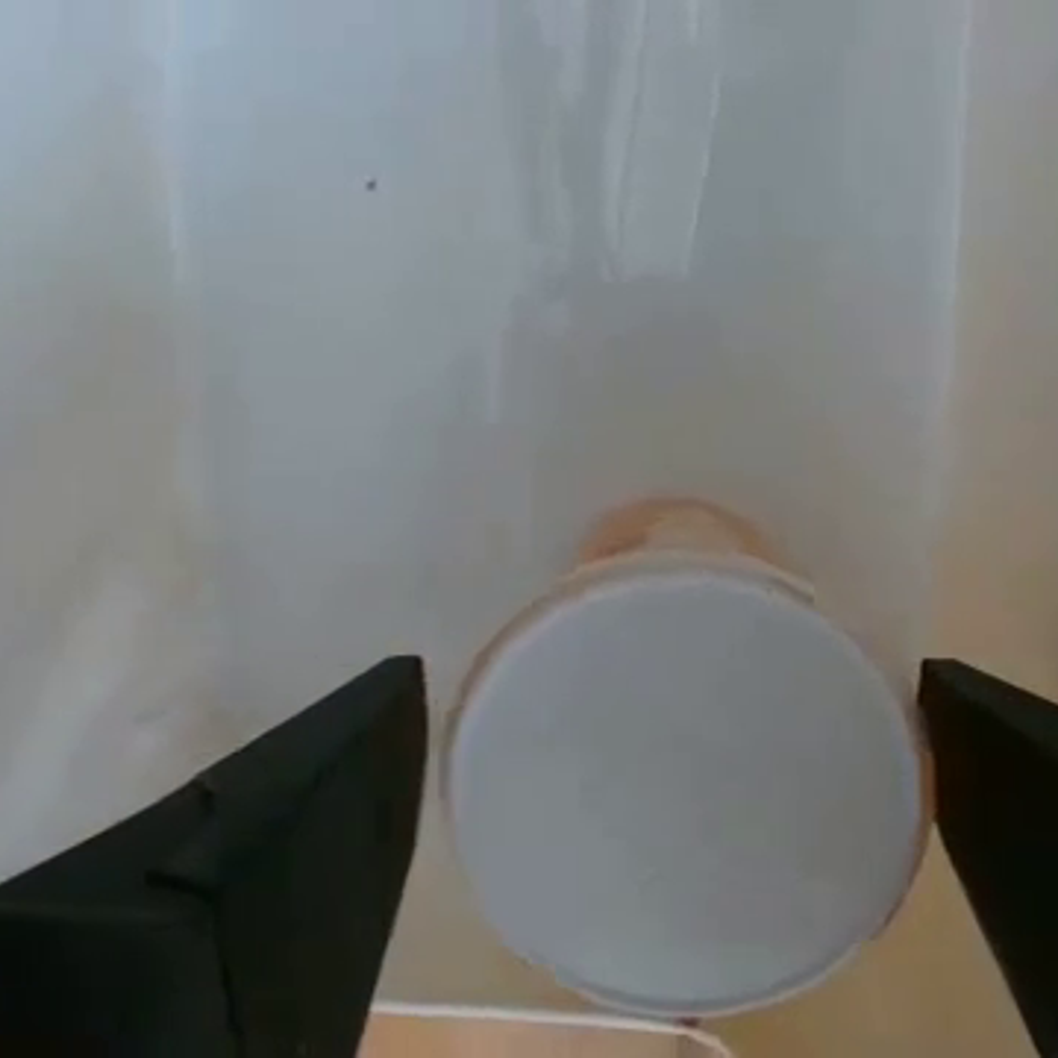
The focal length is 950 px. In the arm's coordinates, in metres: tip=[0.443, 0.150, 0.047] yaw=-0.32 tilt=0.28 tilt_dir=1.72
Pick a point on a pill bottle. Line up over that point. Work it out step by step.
Pill bottle: pixel (689, 780)
Going straight down, the gripper lands at: (685, 693)
Gap right in the image ≈ 0.002 m
Gap up in the image ≈ 0.000 m
Image right, in the arm's axes = (cos(yaw), sin(yaw)) = (cos(-0.32), sin(-0.32)) = (0.949, -0.315)
Image up, in the arm's axes = (-sin(yaw), cos(yaw)) = (0.315, 0.949)
Move = gap right · image right + gap up · image up = 0.002 · (0.949, -0.315) + 0.000 · (0.315, 0.949) = (0.002, -0.001) m
Goal = tip + move = (0.443, 0.150) + (0.002, -0.001) = (0.445, 0.149) m
Length of the move = √(0.002² + (-0.001)²) = 0.002 m
Lined up before moving (within 0.02 m)? 0.002 < 0.02, so yes
